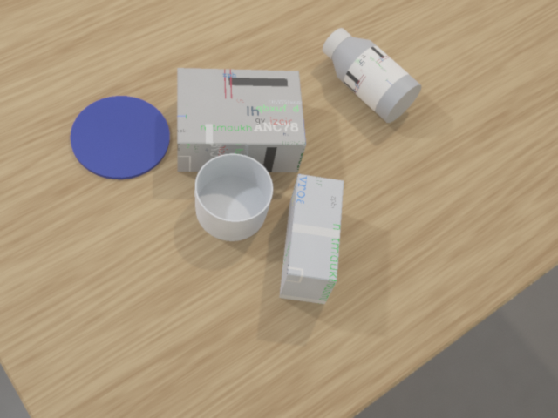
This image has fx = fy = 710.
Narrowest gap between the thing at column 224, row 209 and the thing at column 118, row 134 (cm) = 4.8
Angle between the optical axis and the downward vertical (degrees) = 28
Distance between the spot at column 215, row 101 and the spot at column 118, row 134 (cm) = 9.8
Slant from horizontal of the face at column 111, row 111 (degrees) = 0
